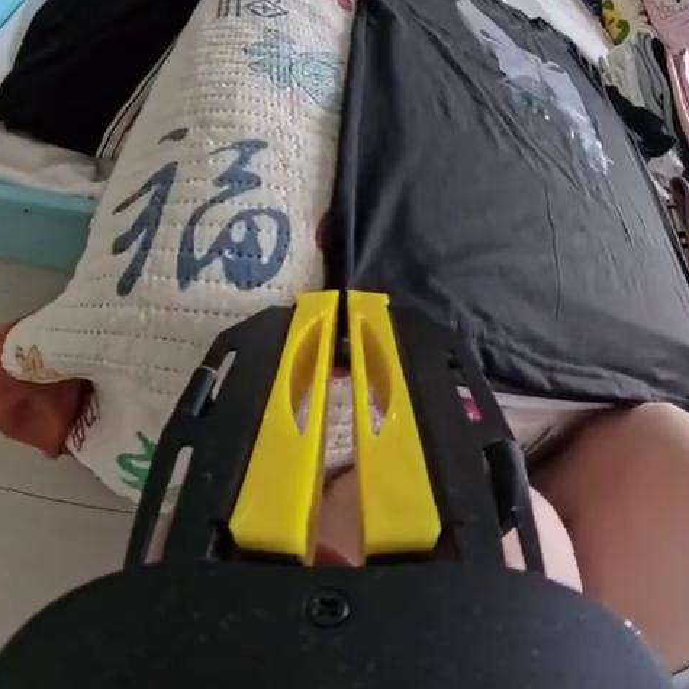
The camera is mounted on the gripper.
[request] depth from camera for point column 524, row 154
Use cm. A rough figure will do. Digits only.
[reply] 33
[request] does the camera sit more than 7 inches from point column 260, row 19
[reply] Yes.
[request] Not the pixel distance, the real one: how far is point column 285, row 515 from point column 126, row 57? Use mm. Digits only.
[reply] 634
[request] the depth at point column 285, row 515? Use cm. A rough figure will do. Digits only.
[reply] 7
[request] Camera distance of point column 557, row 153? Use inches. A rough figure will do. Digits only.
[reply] 15
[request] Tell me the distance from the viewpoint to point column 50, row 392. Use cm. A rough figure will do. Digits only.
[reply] 26
